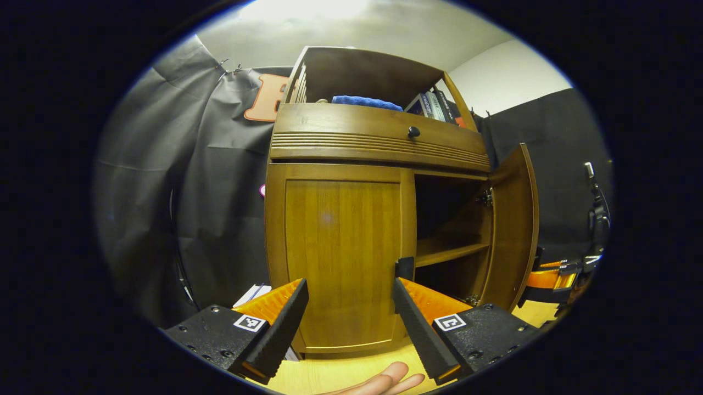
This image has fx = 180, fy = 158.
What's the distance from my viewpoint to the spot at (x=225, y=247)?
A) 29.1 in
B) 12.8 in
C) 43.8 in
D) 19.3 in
D)
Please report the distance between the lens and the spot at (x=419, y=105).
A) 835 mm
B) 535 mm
B)
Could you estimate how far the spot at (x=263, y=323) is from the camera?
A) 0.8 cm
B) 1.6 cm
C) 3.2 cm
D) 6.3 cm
D)
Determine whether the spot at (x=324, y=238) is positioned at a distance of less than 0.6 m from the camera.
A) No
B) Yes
B)
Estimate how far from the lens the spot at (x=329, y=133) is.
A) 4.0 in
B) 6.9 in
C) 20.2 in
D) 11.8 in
D)
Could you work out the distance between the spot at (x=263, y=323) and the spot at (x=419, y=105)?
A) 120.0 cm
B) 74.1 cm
B)
